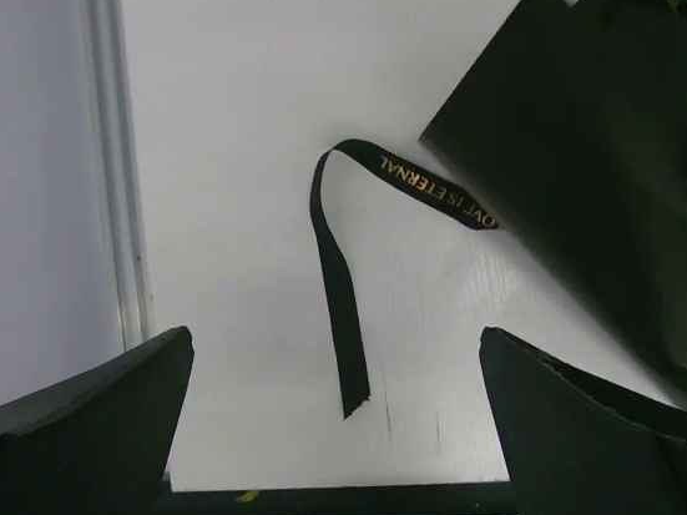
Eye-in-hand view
Query: Depth reading at the spot at 375,475?
A: 107 mm B: 263 mm C: 168 mm D: 411 mm
Result: D
Query: Please identify which of the spot at 587,316 and the spot at 124,271 is nearest the camera.
A: the spot at 587,316 B: the spot at 124,271
Result: A
Query: If you measured straight from the spot at 24,250 to the spot at 124,271 with a ruler, what would you get?
A: 96 mm B: 163 mm C: 56 mm
Result: A
Query: At what distance from the camera does the spot at 272,206 appear?
A: 776 mm B: 238 mm C: 430 mm
Result: C
Query: Give me the range from the camera to the spot at 508,491.
A: 749 mm B: 393 mm
Result: B
Query: Along the viewing direction, how far away is the spot at 380,413?
A: 245 mm B: 411 mm
Result: B
